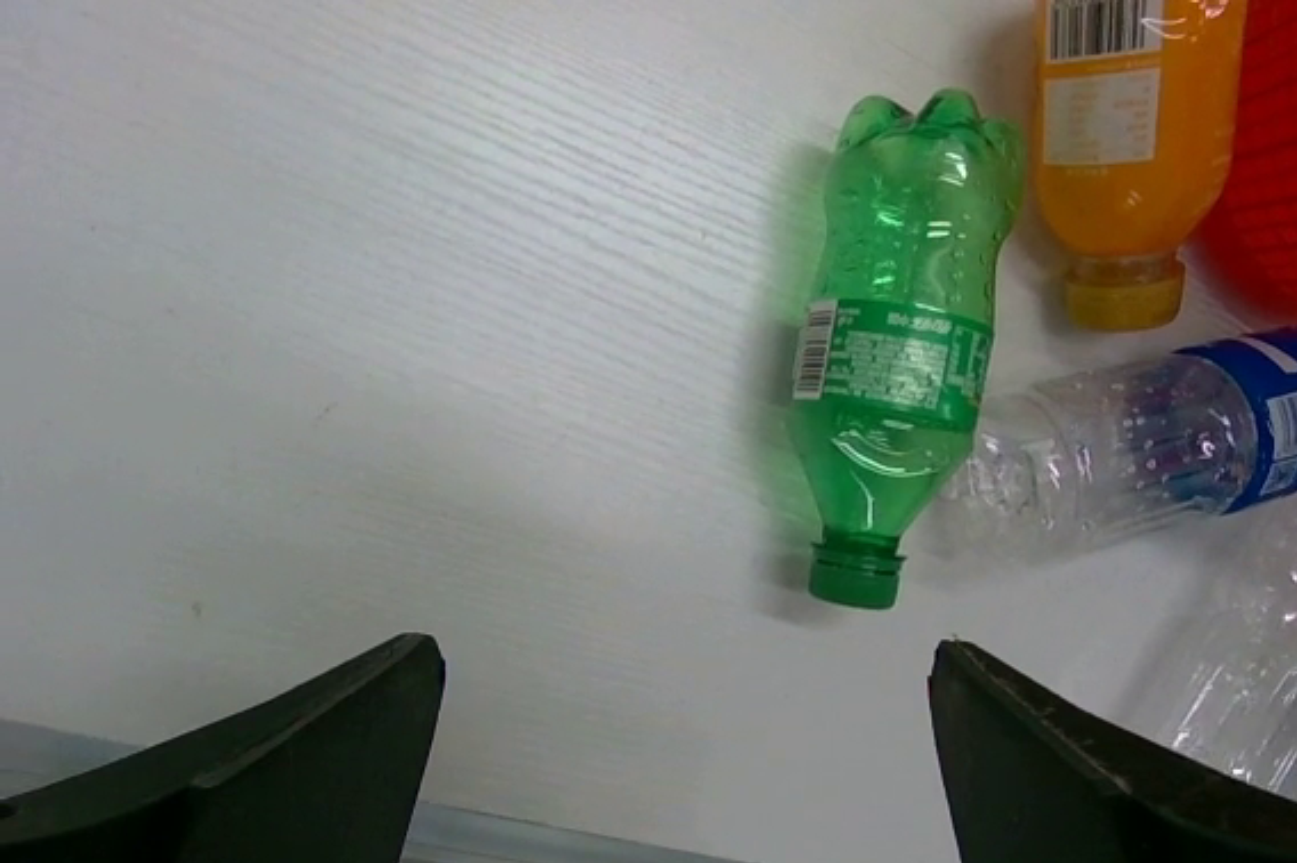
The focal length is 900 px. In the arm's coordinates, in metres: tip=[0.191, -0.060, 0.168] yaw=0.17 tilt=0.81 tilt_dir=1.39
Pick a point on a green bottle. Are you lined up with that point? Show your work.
Green bottle: at (925, 183)
Going straight down, the gripper lands at: (539, 548)
Offset right in the image ≈ 0.108 m
Offset up in the image ≈ 0.111 m
Image right, in the arm's axes = (cos(yaw), sin(yaw)) = (cos(0.17), sin(0.17)) = (0.986, 0.169)
Image up, in the arm's axes = (-sin(yaw), cos(yaw)) = (-0.169, 0.986)
Move = offset right · image right + offset up · image up = 0.108 · (0.986, 0.169) + 0.111 · (-0.169, 0.986) = (0.088, 0.128) m
New position = tip + move = (0.191, -0.060) + (0.088, 0.128) = (0.279, 0.068) m
Length of the move = √(0.088² + 0.128²) = 0.155 m
Lined up (within 0.02 m)? 0.155 ≥ 0.02, so no
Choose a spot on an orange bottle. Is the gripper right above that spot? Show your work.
Orange bottle: at (1138, 74)
Going straight down, the gripper lands at: (539, 548)
Offset right in the image ≈ 0.173 m
Offset up in the image ≈ 0.146 m
Image right, in the arm's axes = (cos(yaw), sin(yaw)) = (cos(0.17), sin(0.17)) = (0.986, 0.169)
Image up, in the arm's axes = (-sin(yaw), cos(yaw)) = (-0.169, 0.986)
Move = offset right · image right + offset up · image up = 0.173 · (0.986, 0.169) + 0.146 · (-0.169, 0.986) = (0.146, 0.173) m
New position = tip + move = (0.191, -0.060) + (0.146, 0.173) = (0.337, 0.113) m
Length of the move = √(0.146² + 0.173²) = 0.226 m
Lined up (within 0.02 m)? 0.226 ≥ 0.02, so no
